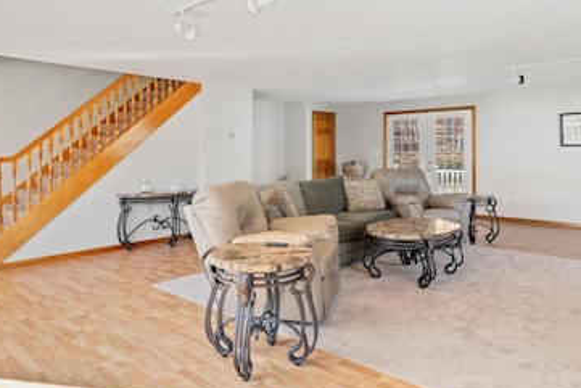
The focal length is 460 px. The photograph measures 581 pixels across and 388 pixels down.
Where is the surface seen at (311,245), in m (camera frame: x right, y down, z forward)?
(0.14, 0.34, 3.22)

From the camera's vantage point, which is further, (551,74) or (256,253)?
(551,74)

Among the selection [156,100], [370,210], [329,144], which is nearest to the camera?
[370,210]

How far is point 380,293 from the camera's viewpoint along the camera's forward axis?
399 centimetres

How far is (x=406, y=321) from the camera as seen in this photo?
11.0 ft

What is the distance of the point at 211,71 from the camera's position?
568 centimetres

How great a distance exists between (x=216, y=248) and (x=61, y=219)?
331cm

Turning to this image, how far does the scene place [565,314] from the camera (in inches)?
138

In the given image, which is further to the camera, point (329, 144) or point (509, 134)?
point (329, 144)

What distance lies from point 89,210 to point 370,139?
5991mm

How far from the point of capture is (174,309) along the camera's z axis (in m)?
3.61

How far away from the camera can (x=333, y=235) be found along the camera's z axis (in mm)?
3763

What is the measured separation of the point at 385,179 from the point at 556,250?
2204 millimetres

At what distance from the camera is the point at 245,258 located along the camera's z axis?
261 cm

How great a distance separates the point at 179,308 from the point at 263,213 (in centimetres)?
99

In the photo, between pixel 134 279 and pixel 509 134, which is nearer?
pixel 134 279

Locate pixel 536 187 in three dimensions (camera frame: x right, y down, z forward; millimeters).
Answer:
(4051, -131, 7602)

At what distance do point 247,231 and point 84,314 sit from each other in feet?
4.46

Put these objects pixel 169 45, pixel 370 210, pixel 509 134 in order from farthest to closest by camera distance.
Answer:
pixel 509 134, pixel 370 210, pixel 169 45

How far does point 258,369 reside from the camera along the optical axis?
2668 mm

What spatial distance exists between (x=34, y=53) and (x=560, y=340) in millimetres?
5218

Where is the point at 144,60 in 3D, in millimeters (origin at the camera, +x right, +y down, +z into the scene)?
(-1627, -1490, 4942)

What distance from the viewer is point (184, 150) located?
6521 mm
